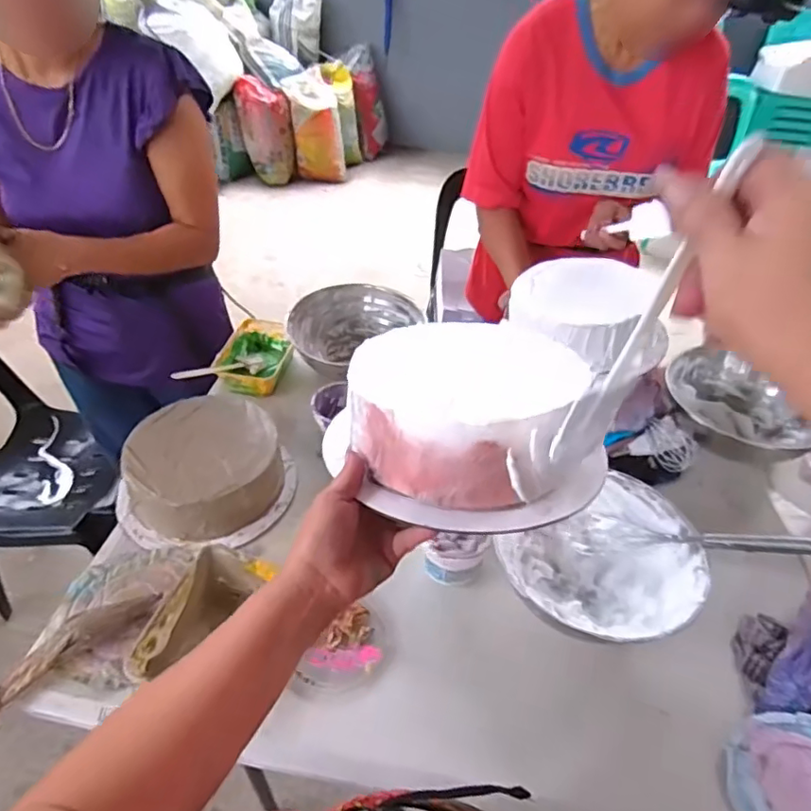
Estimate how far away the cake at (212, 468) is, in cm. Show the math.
Endpoints: (119, 468), (284, 468)
Physical size ≈ 23.1 cm
Size in pixels = 284 - 119 = 165 px
Focal length ≈ 570 px
Distance from the camera = focal length · physical size / size in pixels = 570 · 23.1 / 165 = 79.8 cm
